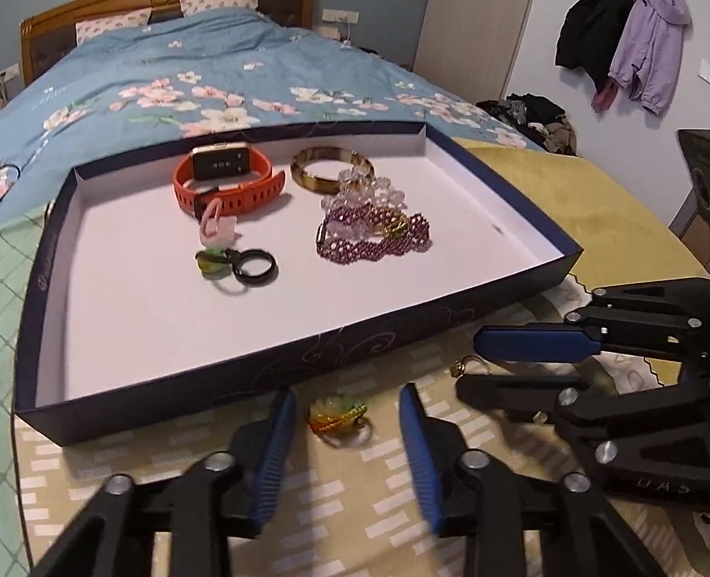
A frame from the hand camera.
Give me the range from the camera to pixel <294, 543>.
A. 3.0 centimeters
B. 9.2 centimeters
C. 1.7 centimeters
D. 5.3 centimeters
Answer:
B
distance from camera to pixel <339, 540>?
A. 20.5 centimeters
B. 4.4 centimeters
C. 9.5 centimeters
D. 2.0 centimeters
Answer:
C
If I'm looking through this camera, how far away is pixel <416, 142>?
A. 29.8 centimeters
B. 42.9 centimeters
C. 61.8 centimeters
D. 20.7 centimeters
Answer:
A
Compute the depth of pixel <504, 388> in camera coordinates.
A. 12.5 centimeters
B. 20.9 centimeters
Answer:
A
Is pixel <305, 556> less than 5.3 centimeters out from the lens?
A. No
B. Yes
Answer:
A
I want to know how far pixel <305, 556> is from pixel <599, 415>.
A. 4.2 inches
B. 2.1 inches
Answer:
A
